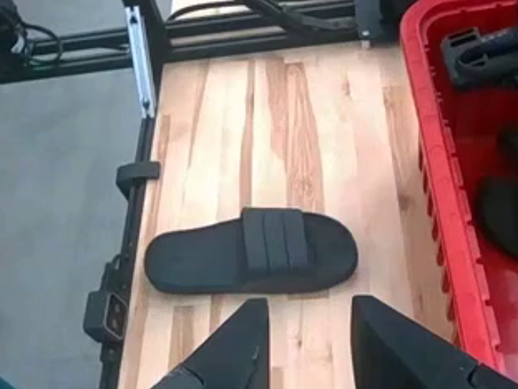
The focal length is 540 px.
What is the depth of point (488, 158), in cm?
64.3
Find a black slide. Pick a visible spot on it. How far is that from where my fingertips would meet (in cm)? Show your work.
Where the fingertips would meet: pixel (312, 315), depth ≈ 10.9 cm
Black slide: pixel (283, 251), depth ≈ 57.6 cm
Ahead = object depth − fingertip depth = 57.6 − 10.9 = 46.7 cm
Right of the fingertips ≈ 1.4 cm
Down from the fingertips ≈ 1.2 cm
Total distance = √(ahead² + right² + down²) = √(46.7² + 1.4² + 1.2²) = 46.7 cm
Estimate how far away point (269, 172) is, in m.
0.699
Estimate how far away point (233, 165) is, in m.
0.716
